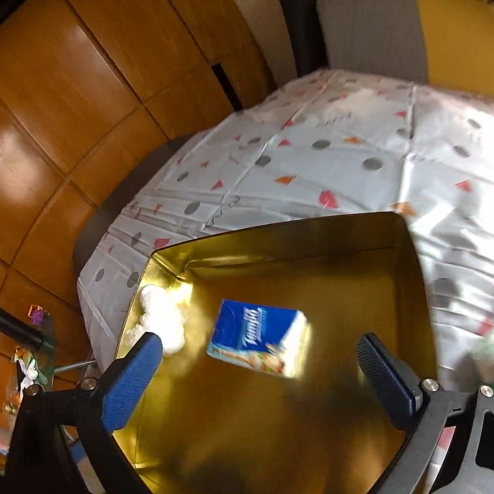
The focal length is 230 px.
1. Starting from the middle of the photo, should the arm slide left or right to avoid the bag at 164,319?
[A] right
[B] left
[A] right
2. Where should a robot be, right or left of the tray at 337,418, to pull it away from the side edge of the picture it's nearest?
[A] left
[B] right
[A] left
